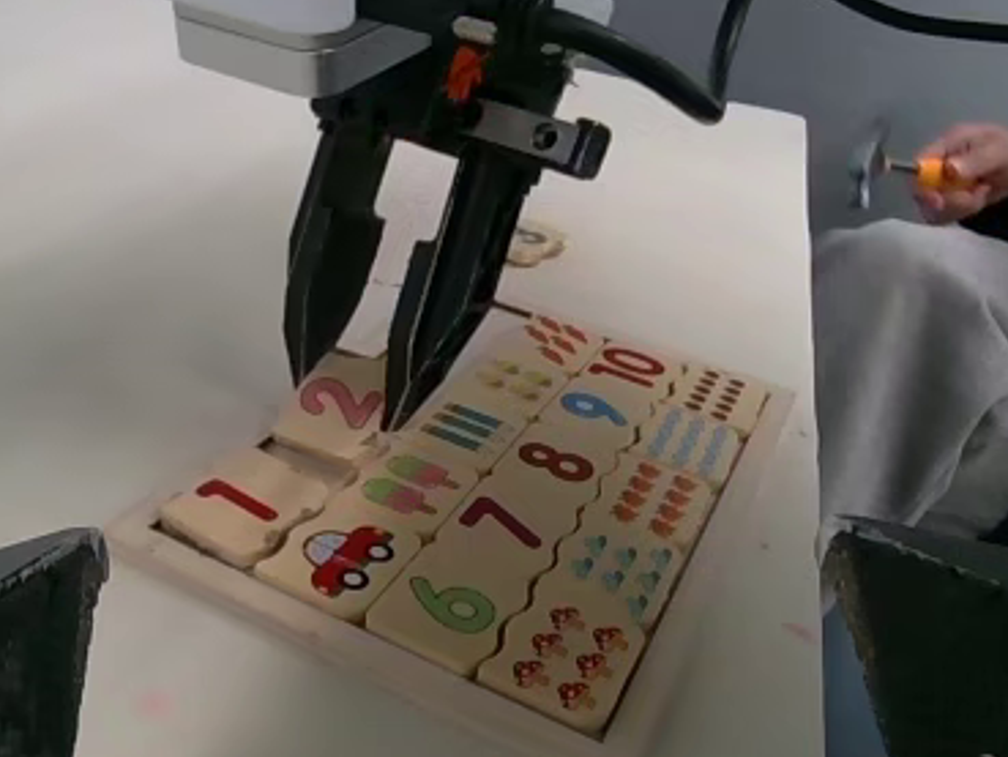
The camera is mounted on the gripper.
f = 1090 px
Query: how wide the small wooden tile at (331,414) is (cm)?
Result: About 2.4 cm
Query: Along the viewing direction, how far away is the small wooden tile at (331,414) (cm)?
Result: About 29.7 cm
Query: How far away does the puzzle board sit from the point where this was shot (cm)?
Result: About 26.5 cm
